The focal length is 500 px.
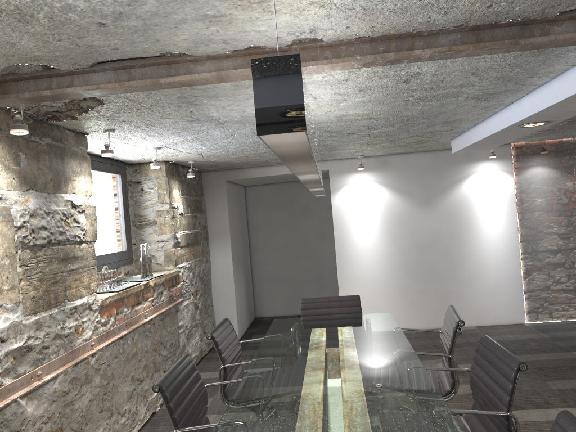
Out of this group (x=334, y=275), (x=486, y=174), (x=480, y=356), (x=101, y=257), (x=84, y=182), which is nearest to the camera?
(x=480, y=356)

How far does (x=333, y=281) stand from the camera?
24.6 ft

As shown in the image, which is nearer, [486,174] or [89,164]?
[89,164]

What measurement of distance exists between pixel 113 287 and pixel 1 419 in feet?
5.33

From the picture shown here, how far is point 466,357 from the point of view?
483 cm

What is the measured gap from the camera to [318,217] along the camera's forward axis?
7.51 metres

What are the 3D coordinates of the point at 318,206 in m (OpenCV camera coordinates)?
(0.46, -0.15, 7.50)

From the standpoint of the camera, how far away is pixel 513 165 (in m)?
5.92

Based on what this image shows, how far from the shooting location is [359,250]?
6104 mm

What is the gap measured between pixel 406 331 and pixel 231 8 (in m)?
5.19

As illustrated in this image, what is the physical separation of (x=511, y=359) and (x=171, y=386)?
4.84 ft

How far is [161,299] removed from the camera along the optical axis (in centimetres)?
438

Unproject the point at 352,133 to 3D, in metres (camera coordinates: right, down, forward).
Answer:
(0.54, -0.69, 4.18)

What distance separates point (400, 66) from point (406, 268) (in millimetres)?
4100

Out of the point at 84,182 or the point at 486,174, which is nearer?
the point at 84,182

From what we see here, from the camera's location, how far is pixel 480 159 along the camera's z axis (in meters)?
5.97

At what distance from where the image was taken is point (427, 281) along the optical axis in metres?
6.03

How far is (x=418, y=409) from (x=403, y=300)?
4.20m

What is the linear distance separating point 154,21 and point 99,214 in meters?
2.97

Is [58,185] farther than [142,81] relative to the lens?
Yes

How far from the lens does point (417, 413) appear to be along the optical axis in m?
1.92

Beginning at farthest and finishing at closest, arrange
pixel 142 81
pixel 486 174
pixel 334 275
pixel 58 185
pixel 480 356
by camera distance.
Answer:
pixel 334 275 > pixel 486 174 > pixel 58 185 > pixel 480 356 > pixel 142 81

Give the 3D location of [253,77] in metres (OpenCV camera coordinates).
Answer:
(-0.05, -0.20, 0.72)
